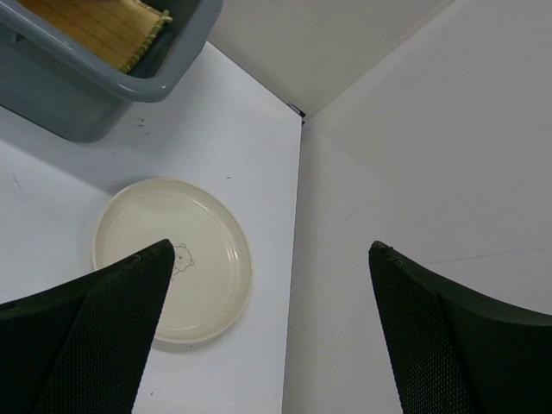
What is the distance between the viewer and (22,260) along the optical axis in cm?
30.5

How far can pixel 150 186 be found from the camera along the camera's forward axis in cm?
42.5

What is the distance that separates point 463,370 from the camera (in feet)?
0.23

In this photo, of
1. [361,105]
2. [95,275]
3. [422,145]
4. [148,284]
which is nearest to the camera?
[95,275]

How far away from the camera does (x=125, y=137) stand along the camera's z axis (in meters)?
0.43

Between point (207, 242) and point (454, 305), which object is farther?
point (207, 242)

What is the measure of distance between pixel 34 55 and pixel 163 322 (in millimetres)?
277

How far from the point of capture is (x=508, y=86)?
40.7 cm

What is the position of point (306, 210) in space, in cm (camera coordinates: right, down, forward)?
(4.2, 1.0, 62.5)

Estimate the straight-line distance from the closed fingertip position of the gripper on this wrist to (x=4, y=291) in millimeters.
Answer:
277

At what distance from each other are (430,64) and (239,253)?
428mm

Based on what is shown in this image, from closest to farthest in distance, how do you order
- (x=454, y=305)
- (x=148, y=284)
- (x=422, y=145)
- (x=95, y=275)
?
(x=454, y=305)
(x=95, y=275)
(x=148, y=284)
(x=422, y=145)

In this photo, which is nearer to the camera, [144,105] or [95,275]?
[95,275]

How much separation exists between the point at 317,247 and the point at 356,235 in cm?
7.9

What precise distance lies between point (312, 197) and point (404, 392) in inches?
20.86

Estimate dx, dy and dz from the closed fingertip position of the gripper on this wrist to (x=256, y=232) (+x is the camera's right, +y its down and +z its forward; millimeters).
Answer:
(-35, 23, 369)

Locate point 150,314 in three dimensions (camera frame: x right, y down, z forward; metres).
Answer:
(-0.049, 0.040, 0.124)

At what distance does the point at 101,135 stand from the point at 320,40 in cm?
46.1

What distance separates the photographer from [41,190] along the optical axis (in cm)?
34.1

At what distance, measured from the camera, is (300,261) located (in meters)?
0.56

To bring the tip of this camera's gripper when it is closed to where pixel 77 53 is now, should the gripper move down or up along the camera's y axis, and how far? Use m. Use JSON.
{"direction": "up", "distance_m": 0.141}

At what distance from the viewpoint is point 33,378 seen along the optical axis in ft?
0.22

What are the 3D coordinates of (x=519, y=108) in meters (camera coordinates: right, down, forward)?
(0.270, -0.110, 0.383)

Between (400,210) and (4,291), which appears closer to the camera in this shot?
(4,291)

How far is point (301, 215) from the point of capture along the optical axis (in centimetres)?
63.0

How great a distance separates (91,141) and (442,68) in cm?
50.4

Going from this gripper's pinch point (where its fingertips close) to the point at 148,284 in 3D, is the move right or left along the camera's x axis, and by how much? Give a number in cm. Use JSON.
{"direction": "left", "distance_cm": 4.3}
